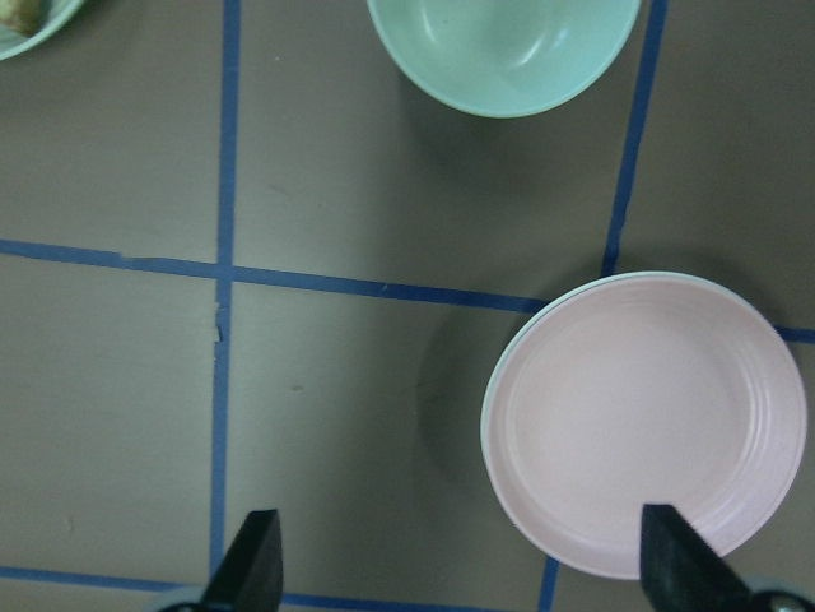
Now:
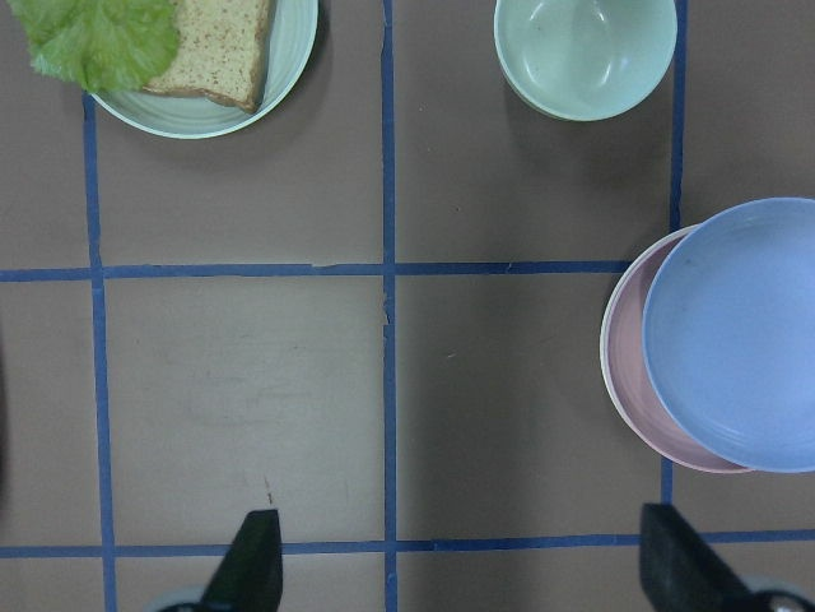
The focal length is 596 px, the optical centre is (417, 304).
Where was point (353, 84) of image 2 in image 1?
[183, 9]
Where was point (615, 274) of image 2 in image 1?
[523, 315]
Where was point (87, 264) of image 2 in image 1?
out of view
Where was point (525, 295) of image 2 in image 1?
[401, 326]
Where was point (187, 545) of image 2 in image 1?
out of view
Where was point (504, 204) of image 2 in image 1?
[386, 207]
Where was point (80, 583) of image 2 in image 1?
out of view
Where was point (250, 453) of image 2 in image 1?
[41, 473]
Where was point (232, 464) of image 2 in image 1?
[19, 483]
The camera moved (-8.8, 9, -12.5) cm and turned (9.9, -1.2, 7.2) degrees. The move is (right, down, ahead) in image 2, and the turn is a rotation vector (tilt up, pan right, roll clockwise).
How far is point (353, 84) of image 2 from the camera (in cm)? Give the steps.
Match in image 1: (183, 9)
Lens distortion: small
Without the rotation = (183, 9) rotated by (-9.9, 1.2, -7.2) degrees = (185, 158)
Disparity in x = 185 - 353 = -168 px
Pixels from centre = 185 - 417 = -232 px
Depth = (focal length · move right - pixels from centre · move ahead) / disparity = (596 · (-8.8) - (-232) · (-12.5)) / (-168) = (-5244.8 - 2900) / (-168) = -8144.8 / (-168) = 48.5 cm
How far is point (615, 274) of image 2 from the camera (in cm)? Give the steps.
Match in image 1: (523, 315)
Lens distortion: small
Without the rotation = (523, 315) rotated by (-9.9, 1.2, -7.2) degrees = (545, 405)
Disparity in y = 405 - 274 = 131 px
Pixels from centre = 405 - 304 = 101 px
Depth = (focal length · move down - pixels from centre · move ahead) / disparity = (596 · 9 - 101 · (-12.5)) / 131 = (5364 - (-1262.5)) / 131 = 6626.5 / 131 = 50.6 cm
